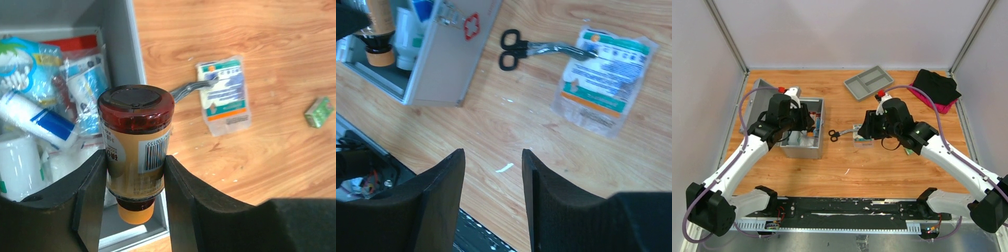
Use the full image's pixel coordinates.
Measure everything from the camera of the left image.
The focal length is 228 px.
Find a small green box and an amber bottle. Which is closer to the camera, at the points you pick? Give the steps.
Small green box: pixel (319, 111), depth ~ 42.9 cm
Amber bottle: pixel (137, 132), depth ~ 11.3 cm
Compare the depths: 11.3 < 42.9
Closer to the camera: amber bottle
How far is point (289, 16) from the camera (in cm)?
43.5
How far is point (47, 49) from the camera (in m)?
0.248
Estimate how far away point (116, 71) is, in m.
0.271
